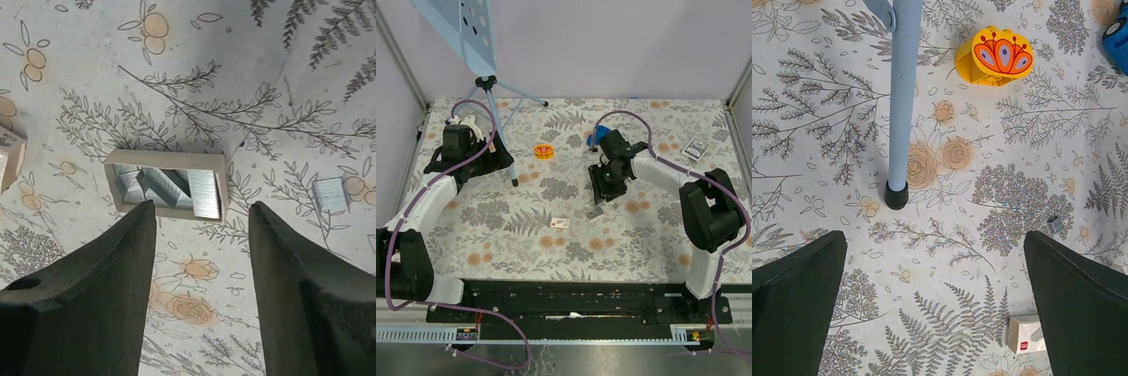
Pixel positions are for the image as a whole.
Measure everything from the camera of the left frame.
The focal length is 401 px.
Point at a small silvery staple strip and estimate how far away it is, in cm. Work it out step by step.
Pixel: (331, 195)
Edge pixels: (314, 199), (344, 193)
Size in the image = √((344 − 314)² + (199 − 193)²) = 31 px
Physical size ≈ 1.3 cm
Depth = focal length × physical size / size in the image = 401 × 1.3 / 31 = 16.8 cm
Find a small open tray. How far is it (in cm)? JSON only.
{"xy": [166, 187], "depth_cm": 18.6}
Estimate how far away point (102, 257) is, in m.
0.089
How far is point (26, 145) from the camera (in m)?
0.208
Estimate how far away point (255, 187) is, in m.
0.185
